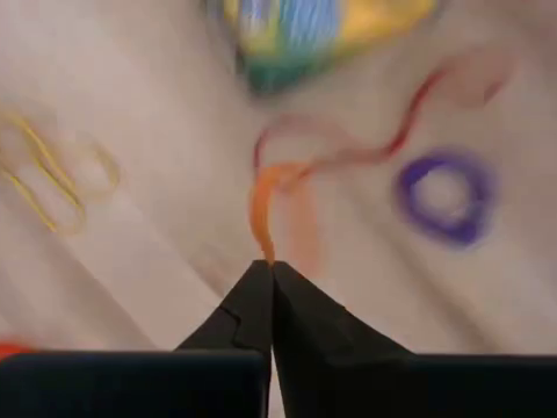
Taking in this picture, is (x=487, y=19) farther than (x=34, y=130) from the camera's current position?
Yes

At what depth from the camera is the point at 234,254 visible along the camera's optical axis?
0.648 ft

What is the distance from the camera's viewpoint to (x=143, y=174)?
0.19 metres

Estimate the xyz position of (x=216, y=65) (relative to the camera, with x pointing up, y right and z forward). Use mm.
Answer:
(74, -32, 192)

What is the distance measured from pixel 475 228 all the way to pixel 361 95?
0.10 meters

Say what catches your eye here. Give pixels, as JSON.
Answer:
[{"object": "orange rubber band", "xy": [263, 204]}]

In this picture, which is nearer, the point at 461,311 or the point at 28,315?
the point at 28,315

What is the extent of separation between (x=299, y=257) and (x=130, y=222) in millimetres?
91

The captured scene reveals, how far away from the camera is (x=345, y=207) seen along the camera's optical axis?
20.5cm

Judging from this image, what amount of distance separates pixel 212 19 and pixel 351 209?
121 millimetres

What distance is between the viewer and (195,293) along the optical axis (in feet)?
0.64

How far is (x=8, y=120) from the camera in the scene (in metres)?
0.18

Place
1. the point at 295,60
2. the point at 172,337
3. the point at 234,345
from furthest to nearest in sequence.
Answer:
the point at 172,337 > the point at 295,60 > the point at 234,345

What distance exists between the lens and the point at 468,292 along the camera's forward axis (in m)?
0.22

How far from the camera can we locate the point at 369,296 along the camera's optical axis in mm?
209

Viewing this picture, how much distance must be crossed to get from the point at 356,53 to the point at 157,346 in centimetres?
18.7

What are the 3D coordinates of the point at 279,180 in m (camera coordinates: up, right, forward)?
(0.015, 0.000, 0.199)

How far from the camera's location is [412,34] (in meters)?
0.21
